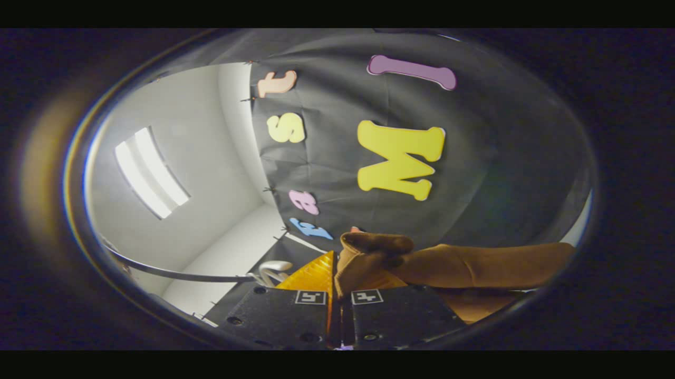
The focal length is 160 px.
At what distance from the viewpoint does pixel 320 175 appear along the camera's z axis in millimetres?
677

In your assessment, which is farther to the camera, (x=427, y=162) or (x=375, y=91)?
(x=427, y=162)

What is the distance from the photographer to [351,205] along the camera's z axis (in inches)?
28.75

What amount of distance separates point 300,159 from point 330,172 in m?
0.15

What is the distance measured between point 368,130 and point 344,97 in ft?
0.46

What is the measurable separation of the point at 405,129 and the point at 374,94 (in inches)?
5.55

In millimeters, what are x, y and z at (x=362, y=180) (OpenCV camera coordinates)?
(91, -92, 598)

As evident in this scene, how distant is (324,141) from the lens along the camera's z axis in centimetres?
53.3

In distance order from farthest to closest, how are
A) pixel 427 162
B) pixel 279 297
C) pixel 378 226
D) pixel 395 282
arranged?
pixel 378 226 > pixel 427 162 > pixel 395 282 > pixel 279 297

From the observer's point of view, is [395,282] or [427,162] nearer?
[395,282]

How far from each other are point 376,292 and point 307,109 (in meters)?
0.58

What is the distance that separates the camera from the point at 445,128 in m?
0.29

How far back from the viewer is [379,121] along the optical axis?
37.9cm

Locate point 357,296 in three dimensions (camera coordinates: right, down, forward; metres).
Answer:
(0.010, 0.056, 0.068)

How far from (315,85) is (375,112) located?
0.732 feet

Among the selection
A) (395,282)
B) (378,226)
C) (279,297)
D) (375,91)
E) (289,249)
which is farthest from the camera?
(289,249)

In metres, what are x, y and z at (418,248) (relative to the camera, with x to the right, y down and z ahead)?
(0.416, 0.270, 0.714)

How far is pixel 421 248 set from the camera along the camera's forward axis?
70.7cm

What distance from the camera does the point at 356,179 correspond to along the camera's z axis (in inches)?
24.02

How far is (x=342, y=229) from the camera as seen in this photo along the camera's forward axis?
0.89 meters

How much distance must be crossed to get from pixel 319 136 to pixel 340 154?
0.11m

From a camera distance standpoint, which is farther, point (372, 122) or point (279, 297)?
point (372, 122)

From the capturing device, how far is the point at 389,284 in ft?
0.28
